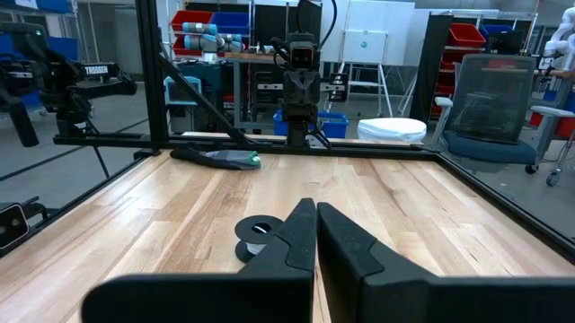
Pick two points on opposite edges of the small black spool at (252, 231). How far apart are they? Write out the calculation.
Physical span ≈ 6.2 cm
Endpoints: (236, 254), (265, 215)
Span in the image = sqrt((265 - 236)^2 + (254 - 215)^2) = 49 px
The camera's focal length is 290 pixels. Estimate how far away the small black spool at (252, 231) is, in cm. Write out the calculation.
Distance from the camera = focal length * physical span / span in the image = 290 * 6.2 / 49 = 36.7 cm
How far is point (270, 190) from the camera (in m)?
0.55
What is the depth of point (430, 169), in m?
0.70
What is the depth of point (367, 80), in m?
5.25
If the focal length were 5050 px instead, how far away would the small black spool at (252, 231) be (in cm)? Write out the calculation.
Distance from the camera = focal length * physical span / span in the image = 5050 * 6.2 / 49 = 639.0 cm
